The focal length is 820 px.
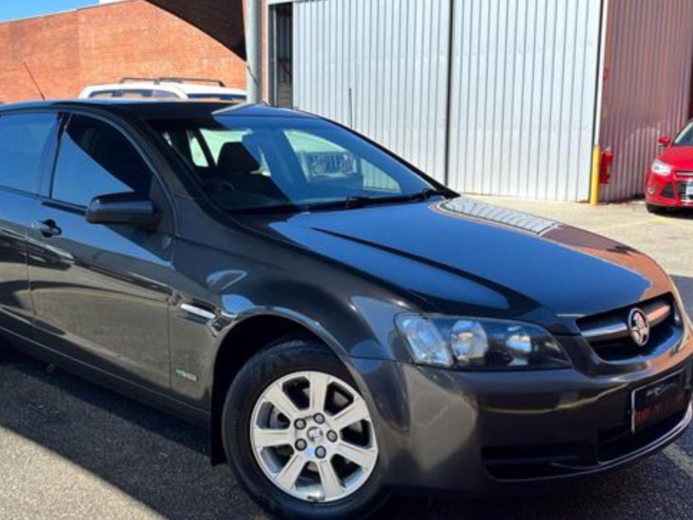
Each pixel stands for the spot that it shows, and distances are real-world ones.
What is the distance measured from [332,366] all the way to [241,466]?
62 cm

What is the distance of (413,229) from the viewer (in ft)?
11.5

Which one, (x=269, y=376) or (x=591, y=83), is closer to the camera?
(x=269, y=376)

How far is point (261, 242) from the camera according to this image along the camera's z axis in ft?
10.5

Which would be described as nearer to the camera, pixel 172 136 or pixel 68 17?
pixel 172 136

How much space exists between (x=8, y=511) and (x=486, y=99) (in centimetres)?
1379

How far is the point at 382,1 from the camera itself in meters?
16.9

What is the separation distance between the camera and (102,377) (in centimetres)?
382

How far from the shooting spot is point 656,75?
51.4ft

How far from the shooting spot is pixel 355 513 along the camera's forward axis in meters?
2.94

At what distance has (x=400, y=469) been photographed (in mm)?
2797

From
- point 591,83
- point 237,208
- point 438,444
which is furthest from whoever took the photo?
point 591,83

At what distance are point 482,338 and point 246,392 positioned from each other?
94 cm

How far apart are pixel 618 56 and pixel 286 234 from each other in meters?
12.6

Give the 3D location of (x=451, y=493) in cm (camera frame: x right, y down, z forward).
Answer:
(35, 79, 277)

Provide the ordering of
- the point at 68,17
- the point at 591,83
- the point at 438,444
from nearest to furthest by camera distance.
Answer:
1. the point at 438,444
2. the point at 591,83
3. the point at 68,17

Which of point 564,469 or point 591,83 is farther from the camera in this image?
point 591,83

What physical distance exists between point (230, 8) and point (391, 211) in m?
7.49

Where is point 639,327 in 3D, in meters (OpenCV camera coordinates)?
(1.08, 0.25, 3.07)

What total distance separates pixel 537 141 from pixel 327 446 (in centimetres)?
1293

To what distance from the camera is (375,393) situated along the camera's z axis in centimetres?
278

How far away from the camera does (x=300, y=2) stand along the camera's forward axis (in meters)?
18.5

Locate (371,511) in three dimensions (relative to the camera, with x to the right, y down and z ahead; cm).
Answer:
(9, 90, 292)
